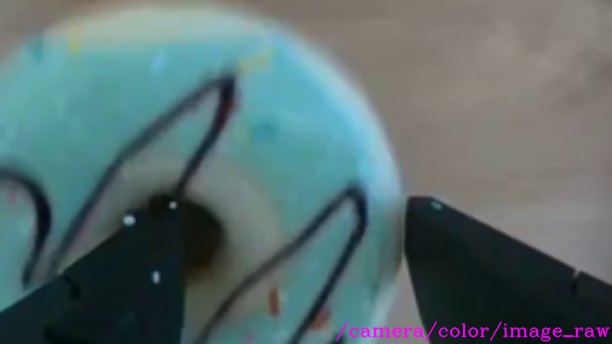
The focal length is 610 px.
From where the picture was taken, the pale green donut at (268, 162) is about 0.10 m away.
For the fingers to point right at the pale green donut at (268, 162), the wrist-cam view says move up.
